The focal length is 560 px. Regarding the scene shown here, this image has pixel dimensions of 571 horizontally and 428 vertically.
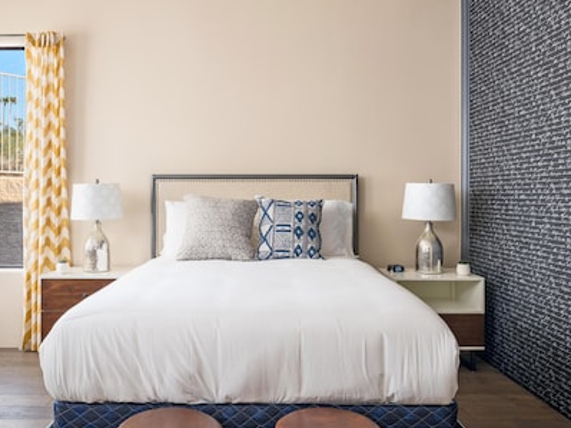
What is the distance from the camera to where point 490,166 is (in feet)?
13.2

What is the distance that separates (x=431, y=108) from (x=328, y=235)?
136 centimetres

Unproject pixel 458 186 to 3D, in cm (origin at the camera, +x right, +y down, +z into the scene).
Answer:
(132, -20, 444)

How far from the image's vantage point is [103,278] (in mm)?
3731

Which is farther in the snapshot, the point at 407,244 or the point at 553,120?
the point at 407,244

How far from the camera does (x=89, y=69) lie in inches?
168

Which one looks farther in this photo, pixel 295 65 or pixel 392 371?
pixel 295 65

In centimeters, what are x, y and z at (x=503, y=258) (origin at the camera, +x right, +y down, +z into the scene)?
(143, 30, 382)

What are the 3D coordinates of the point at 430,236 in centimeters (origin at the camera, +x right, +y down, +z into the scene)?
(102, 17, 407)

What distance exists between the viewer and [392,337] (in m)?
1.94

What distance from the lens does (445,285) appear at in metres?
4.29

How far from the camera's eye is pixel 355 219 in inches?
169

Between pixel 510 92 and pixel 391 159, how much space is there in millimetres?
971

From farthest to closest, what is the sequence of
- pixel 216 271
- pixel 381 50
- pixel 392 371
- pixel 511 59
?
pixel 381 50
pixel 511 59
pixel 216 271
pixel 392 371

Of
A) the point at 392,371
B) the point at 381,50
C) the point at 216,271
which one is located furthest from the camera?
the point at 381,50

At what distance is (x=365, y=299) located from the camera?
7.32 feet

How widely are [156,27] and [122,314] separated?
2960 millimetres

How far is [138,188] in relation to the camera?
426 centimetres

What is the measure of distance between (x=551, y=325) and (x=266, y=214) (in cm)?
178

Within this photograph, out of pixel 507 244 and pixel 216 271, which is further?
pixel 507 244

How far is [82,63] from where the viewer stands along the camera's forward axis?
4255 mm

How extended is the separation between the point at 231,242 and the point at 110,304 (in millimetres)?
1493

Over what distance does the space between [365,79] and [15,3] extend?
107 inches
